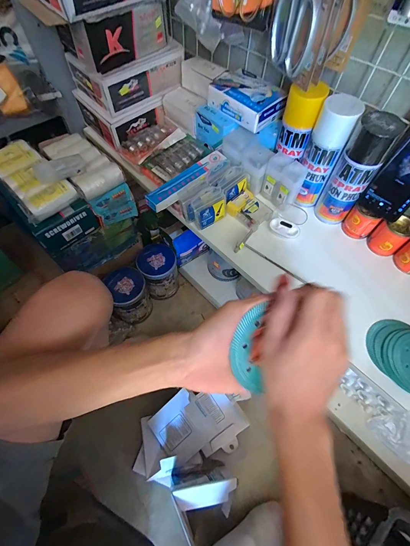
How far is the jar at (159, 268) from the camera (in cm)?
80.9
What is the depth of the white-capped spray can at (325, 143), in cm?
49.3
